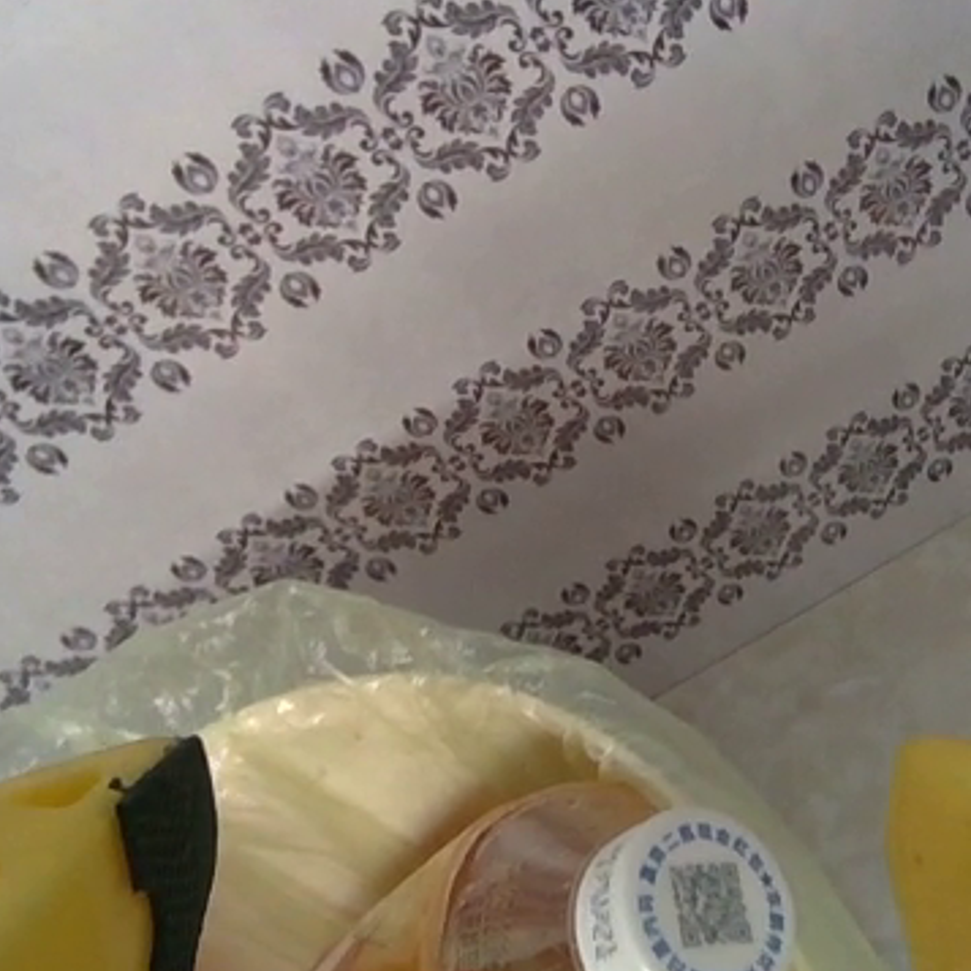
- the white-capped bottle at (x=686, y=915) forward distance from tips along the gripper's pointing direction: 4.0 centimetres
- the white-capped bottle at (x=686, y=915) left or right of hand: Right
